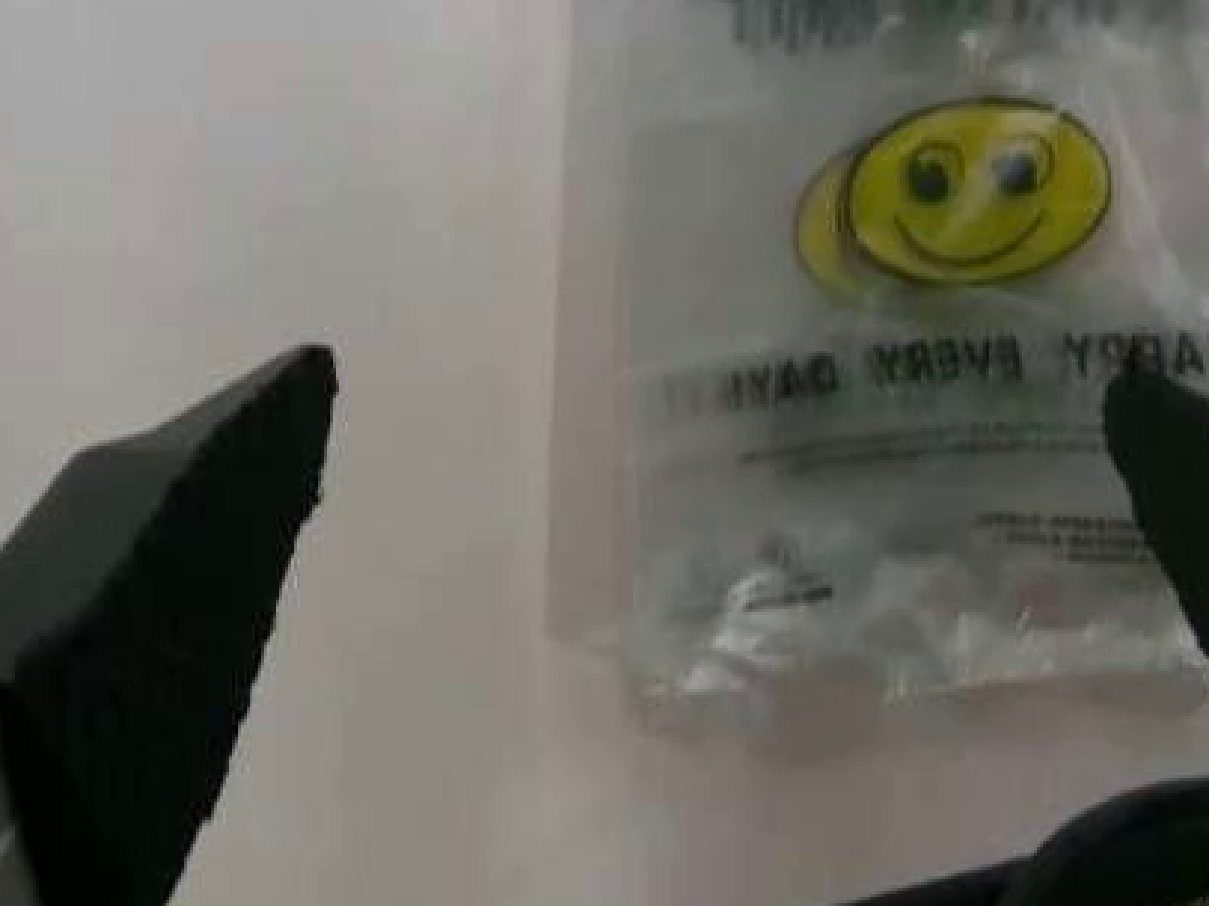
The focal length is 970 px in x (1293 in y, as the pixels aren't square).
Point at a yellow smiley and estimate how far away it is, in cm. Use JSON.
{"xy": [972, 194], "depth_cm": 41.1}
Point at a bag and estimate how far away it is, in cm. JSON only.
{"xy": [960, 123], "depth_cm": 40.6}
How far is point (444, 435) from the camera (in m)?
0.434
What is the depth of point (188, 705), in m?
0.091
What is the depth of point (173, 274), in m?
0.391
